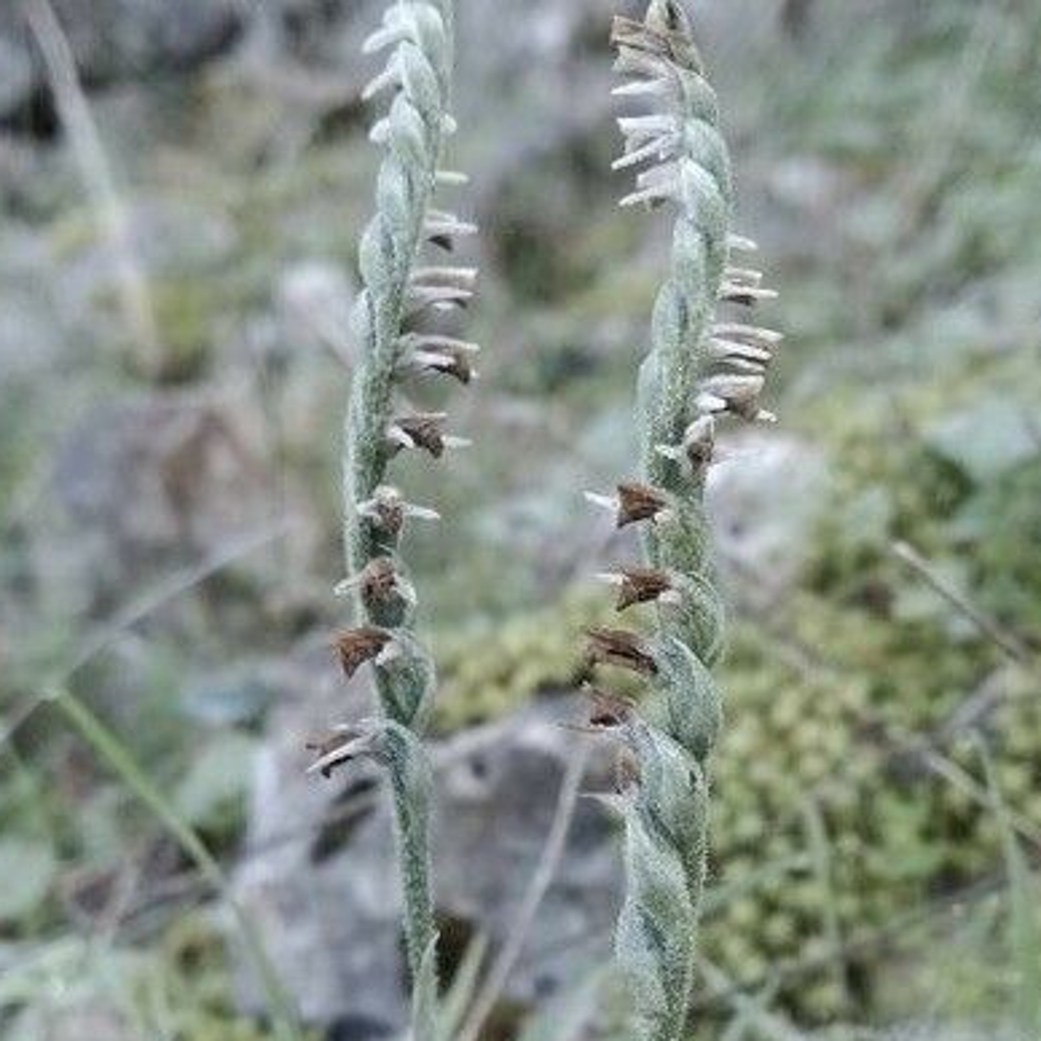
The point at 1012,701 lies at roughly 46 cm from the camera.
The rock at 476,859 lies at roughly 48 cm from the camera.
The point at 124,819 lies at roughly 59 cm from the camera.
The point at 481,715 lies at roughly 50 cm from the camera.
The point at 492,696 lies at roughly 50 cm from the camera.
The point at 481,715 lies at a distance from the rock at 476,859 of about 3 cm.
